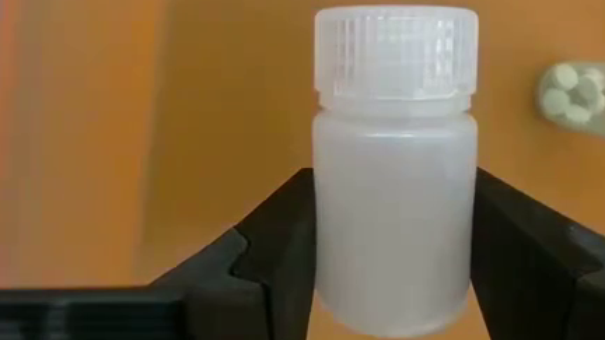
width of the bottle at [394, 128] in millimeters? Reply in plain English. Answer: The real-world width of the bottle at [394, 128] is close to 32 mm.
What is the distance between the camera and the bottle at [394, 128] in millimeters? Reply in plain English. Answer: In this image, the depth of the bottle at [394, 128] is roughly 83 mm.
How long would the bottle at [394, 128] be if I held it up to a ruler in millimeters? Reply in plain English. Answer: The actual length of the bottle at [394, 128] is close to 63 mm.
